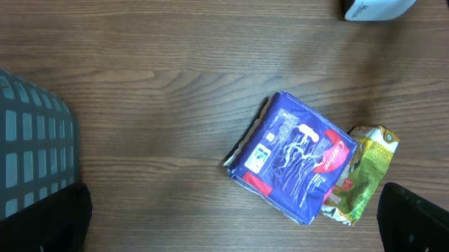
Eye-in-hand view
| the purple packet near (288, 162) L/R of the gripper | right |
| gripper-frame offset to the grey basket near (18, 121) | 180mm left, 45mm down, 128mm forward |
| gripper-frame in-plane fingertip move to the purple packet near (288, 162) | 71mm right, 143mm down |
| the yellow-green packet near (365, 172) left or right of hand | right |
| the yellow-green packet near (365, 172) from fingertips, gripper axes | 173mm right, 164mm down, 204mm forward |
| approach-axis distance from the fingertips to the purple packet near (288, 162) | 199mm |
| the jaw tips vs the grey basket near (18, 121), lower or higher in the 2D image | lower |
